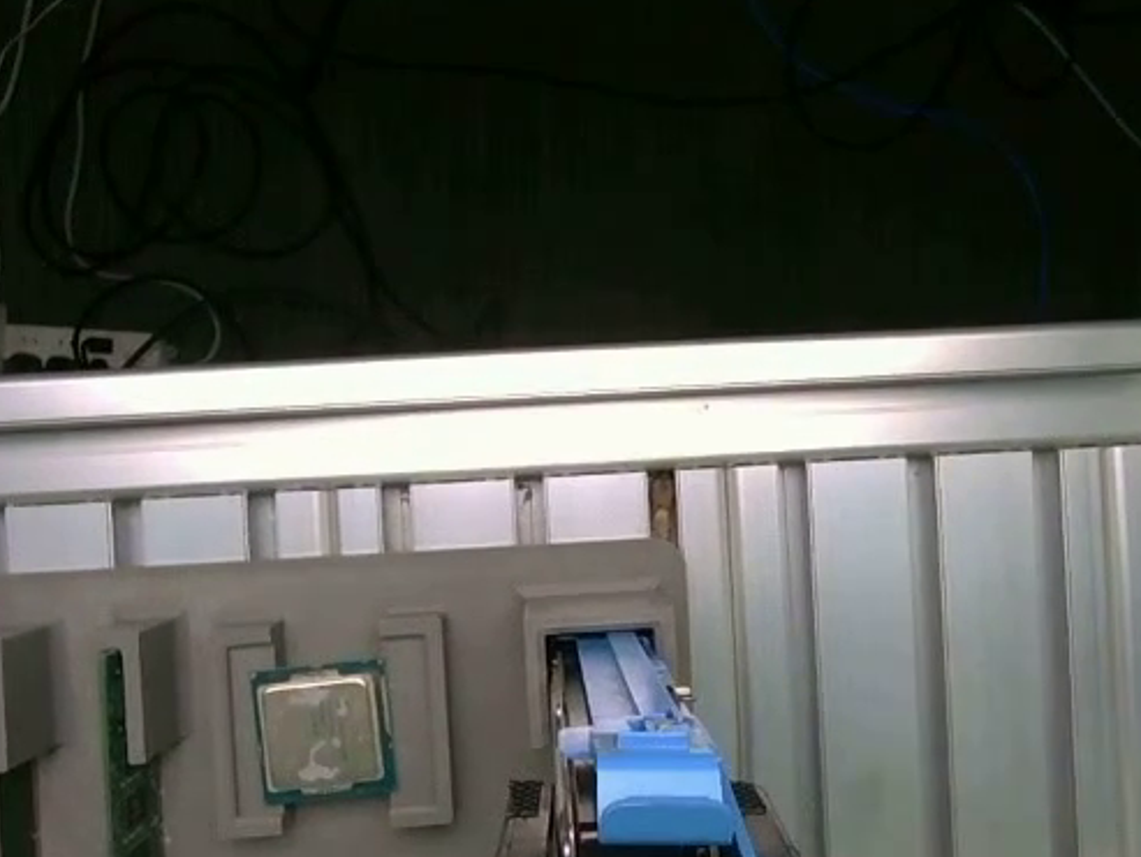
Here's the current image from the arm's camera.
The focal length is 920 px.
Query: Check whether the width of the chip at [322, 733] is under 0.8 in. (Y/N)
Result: N.
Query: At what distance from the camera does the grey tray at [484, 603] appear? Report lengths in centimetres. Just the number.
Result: 26.4
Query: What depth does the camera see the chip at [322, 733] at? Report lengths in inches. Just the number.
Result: 9.8
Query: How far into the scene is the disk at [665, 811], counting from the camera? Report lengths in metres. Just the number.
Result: 0.123
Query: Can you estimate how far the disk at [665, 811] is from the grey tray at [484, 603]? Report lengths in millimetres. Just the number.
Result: 148
